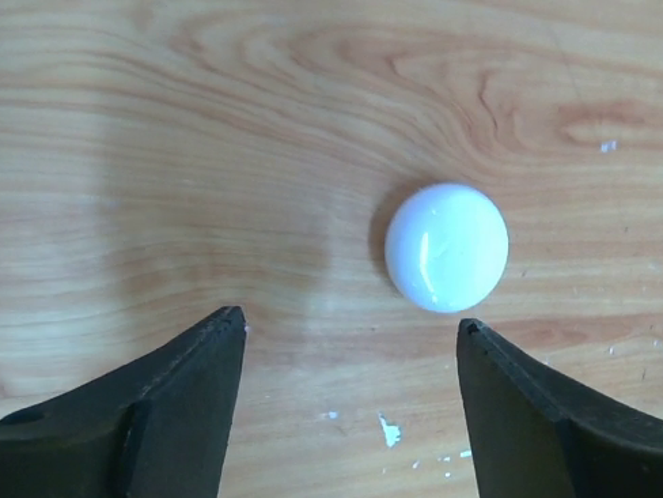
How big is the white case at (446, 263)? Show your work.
True size ≈ 4.9 cm
Edges: (446, 183), (446, 312)
Size in pixels = 312 - 183 = 129 px
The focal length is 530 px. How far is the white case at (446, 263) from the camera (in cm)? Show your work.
Depth = focal length × true size / size in pixels = 530 × 4.9 / 129 = 20.1 cm
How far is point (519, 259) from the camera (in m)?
0.23
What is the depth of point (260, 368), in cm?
19.9
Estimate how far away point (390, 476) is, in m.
0.23
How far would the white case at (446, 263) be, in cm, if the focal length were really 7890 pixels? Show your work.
Depth = focal length × true size / size in pixels = 7890 × 4.9 / 129 = 299.7 cm
